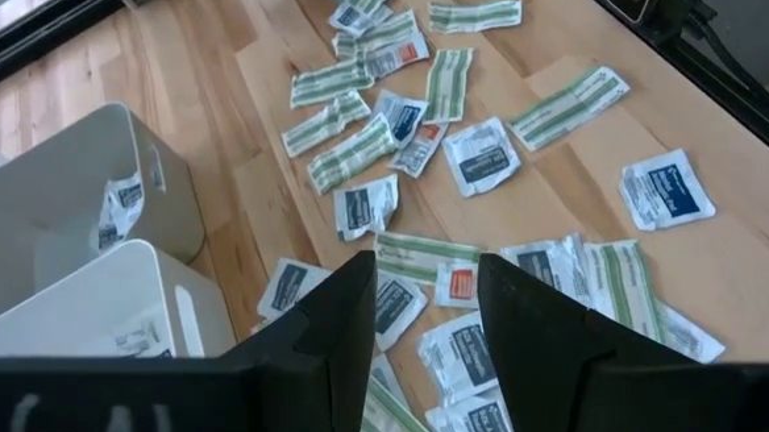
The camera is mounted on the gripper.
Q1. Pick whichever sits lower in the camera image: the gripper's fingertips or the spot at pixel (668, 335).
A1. the spot at pixel (668, 335)

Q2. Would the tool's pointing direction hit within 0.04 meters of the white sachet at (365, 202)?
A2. no

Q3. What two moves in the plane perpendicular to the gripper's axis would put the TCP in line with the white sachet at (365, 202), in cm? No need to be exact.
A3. left by 4 and down by 6

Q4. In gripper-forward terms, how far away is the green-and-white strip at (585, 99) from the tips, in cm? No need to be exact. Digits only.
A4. 24

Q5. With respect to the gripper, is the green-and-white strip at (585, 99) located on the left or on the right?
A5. right

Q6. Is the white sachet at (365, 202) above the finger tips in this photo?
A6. yes

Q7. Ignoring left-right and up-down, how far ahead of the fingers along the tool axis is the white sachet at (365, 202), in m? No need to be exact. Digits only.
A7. 0.23

